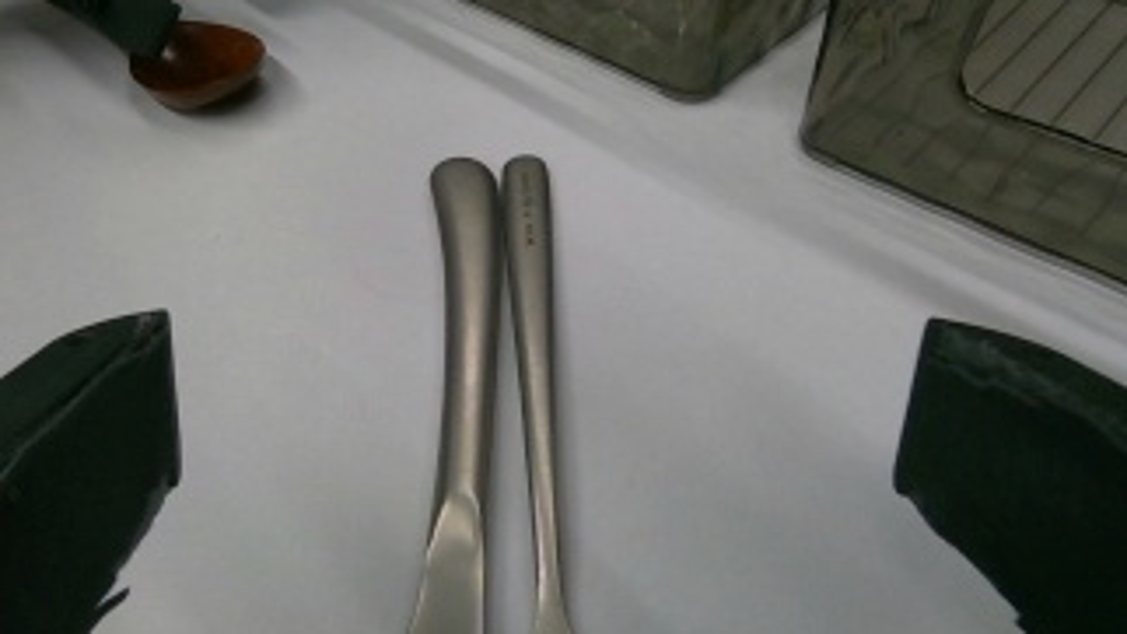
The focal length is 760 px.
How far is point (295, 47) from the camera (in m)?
0.281
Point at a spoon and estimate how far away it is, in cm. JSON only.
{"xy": [208, 61], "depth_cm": 25.7}
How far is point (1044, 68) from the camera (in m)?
0.221
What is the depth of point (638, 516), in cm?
14.7
